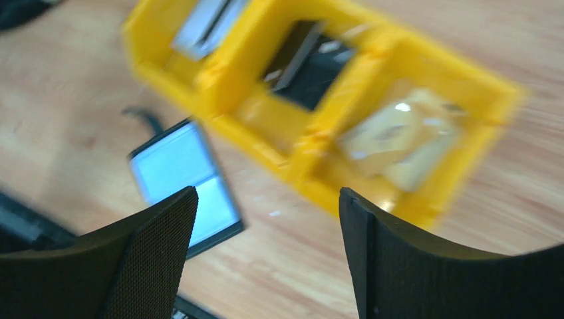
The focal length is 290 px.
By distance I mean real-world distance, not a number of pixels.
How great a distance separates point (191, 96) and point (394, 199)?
24.7 cm

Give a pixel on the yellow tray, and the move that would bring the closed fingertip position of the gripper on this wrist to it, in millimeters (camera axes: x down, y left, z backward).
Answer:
[229,70], offset (-107, 44, -137)

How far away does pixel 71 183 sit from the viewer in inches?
15.32

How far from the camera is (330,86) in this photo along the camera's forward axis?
12.34 inches

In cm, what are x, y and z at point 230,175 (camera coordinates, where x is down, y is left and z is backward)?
(2.2, 5.9, -34.6)

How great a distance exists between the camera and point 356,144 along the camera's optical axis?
306 millimetres

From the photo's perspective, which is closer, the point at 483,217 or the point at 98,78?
the point at 483,217

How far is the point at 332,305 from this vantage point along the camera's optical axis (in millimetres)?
309

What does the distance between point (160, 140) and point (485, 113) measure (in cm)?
35.3

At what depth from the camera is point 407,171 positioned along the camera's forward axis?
11.67 inches

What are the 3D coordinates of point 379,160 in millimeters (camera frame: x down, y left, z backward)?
(3, -106, -303)

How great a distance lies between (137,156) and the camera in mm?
371

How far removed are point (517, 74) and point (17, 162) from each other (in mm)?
646

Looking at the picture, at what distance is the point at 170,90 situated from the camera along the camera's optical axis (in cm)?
33.2

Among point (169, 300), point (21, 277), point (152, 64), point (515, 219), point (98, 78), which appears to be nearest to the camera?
point (21, 277)

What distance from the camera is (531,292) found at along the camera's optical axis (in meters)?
0.041

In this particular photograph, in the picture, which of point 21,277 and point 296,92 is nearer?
point 21,277

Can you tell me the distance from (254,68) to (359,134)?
0.451 feet
